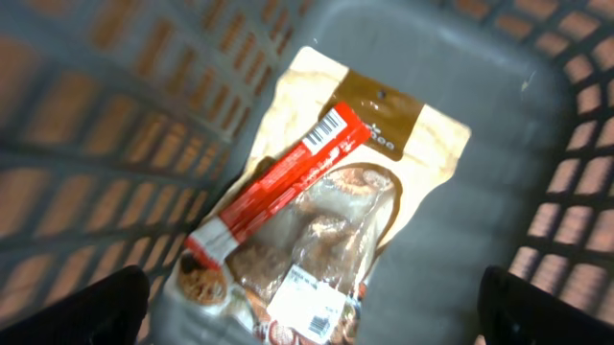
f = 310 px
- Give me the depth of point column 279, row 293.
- 22.6 centimetres.
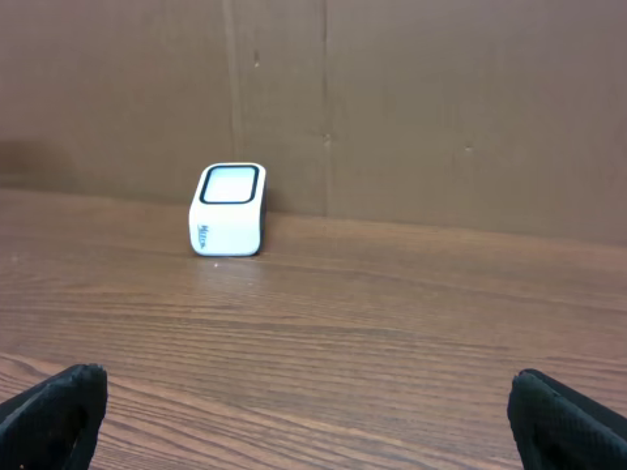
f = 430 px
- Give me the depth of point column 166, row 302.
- 45.4 centimetres.
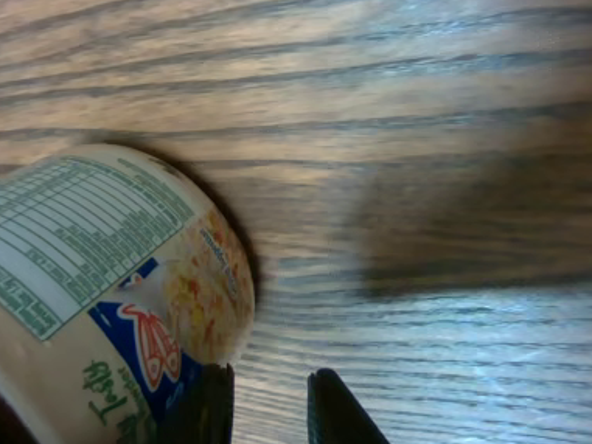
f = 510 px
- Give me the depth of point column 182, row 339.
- 9.2 centimetres.
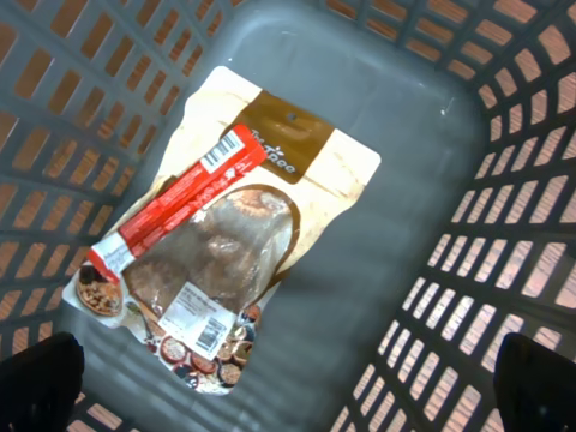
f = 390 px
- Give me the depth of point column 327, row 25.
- 32.0 centimetres.
